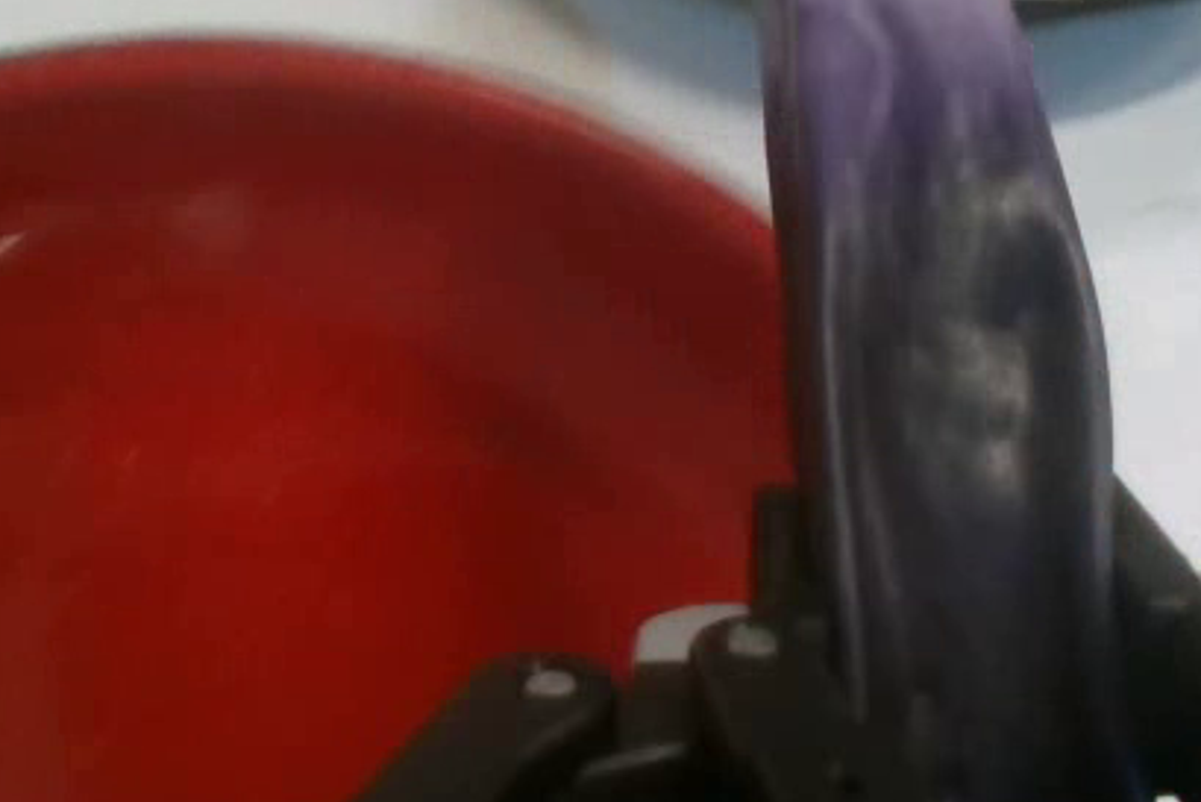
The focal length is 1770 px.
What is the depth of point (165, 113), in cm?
28.4
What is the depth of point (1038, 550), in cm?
15.3
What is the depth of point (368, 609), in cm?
26.9
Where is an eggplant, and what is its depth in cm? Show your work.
Pixel: (946, 351)
Edges: (788, 332), (1094, 300)
Size in pixels = sqrt((1094 - 788)**2 + (332 - 300)**2) = 308 px
Real size ~ 2.8 cm
Depth = focal length * real size / size in pixels = 1770 * 2.8 / 308 = 16.1 cm
